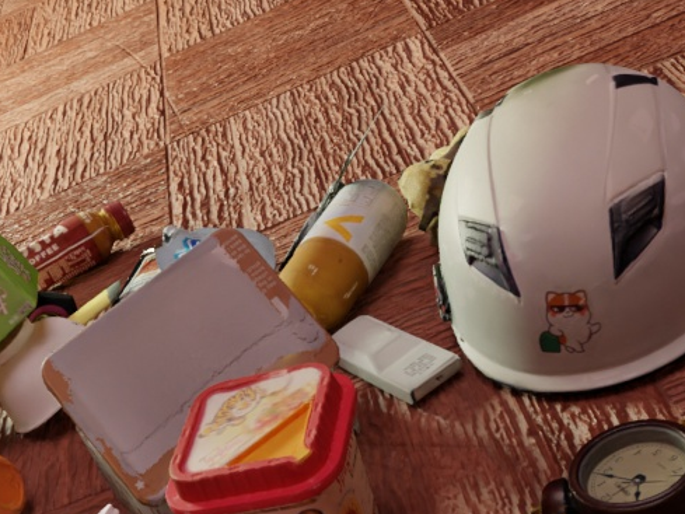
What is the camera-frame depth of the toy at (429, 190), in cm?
109.0
